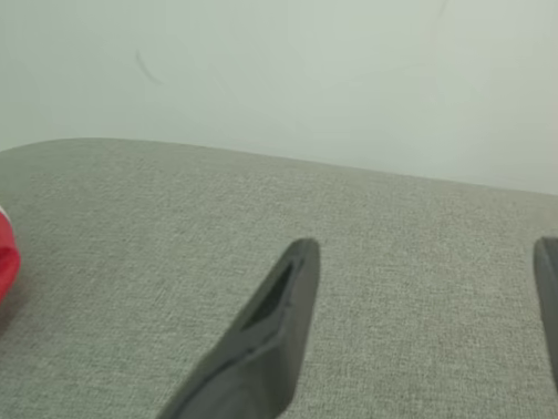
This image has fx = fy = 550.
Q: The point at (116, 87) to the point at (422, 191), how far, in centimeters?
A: 37.3
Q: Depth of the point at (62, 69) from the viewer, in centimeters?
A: 63.2
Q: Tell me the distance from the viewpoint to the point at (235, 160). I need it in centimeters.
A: 45.6
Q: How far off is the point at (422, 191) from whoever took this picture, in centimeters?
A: 40.1
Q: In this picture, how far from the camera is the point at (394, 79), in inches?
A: 21.9
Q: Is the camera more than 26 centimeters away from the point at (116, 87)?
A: Yes.
